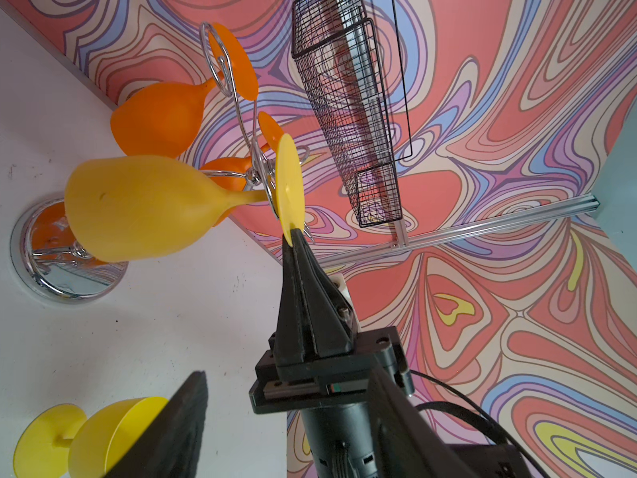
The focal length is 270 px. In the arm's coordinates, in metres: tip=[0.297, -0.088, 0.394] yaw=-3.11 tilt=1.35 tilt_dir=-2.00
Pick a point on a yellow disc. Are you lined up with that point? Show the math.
Yellow disc: pixel (290, 193)
Where the gripper would land if lowered vertically: left of the image
Offset right in the image ≈ 0.035 m
Offset up in the image ≈ 0.119 m
Image right, in the arm's axes = (cos(yaw), sin(yaw)) = (cos(-3.11), sin(-3.11)) = (-1.000, -0.032)
Image up, in the arm's axes = (-sin(yaw), cos(yaw)) = (0.032, -1.000)
Move = offset right × image right + offset up × image up = 0.035 × (-1.000, -0.032) + 0.119 × (0.032, -1.000) = (-0.031, -0.120) m
New position = tip + move = (0.297, -0.088) + (-0.031, -0.120) = (0.266, -0.208) m
Distance to move = √((-0.031)² + (-0.120)²) = 0.124 m
Lined up (within 0.02 m)? 0.124 ≥ 0.02, so no
